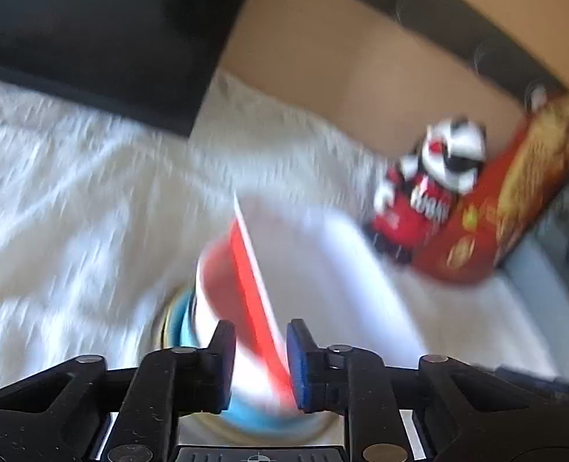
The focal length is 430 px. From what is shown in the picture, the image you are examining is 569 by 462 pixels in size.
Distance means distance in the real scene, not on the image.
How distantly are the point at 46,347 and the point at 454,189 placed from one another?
517mm

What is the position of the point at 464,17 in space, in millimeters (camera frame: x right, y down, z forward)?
(260, -300, 526)

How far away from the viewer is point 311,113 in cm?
63.0

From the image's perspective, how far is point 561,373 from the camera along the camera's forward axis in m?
0.570

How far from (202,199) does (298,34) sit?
26.5 cm

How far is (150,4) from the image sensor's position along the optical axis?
1.262 ft

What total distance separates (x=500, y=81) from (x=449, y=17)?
5.52 inches

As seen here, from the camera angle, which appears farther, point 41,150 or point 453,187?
point 453,187

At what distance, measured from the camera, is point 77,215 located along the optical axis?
37.1cm

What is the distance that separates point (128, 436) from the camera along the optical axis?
64mm

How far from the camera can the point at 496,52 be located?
1.834 feet

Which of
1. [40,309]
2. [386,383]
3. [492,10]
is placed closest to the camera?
[386,383]

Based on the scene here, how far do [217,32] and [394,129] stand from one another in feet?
1.146

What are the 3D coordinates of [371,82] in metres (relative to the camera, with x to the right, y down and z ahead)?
(0.131, -0.217, 0.607)

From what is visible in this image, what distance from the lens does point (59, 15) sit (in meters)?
0.371

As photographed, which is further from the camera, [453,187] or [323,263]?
[453,187]

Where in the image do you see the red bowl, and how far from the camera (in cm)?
(232, 299), 27.3 cm

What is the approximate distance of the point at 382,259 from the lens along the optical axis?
0.645 metres
